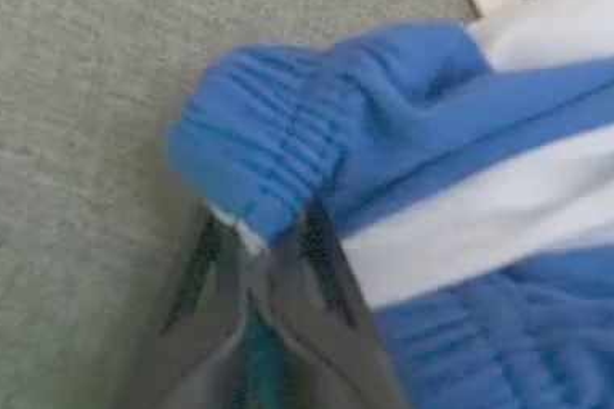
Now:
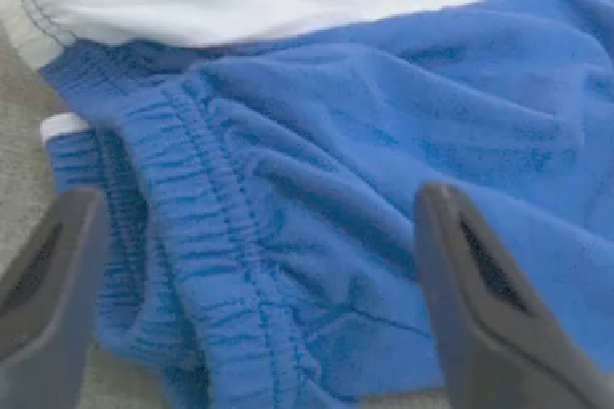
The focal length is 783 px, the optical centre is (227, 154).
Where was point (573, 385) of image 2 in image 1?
on the gripper
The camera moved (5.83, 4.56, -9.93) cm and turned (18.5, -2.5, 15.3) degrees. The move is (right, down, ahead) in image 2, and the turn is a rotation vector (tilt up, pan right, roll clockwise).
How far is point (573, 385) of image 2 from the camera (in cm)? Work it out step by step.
Same point in image 1: it moves with the camera, so can't triangulate
Depth by eye ~ 7.4 cm
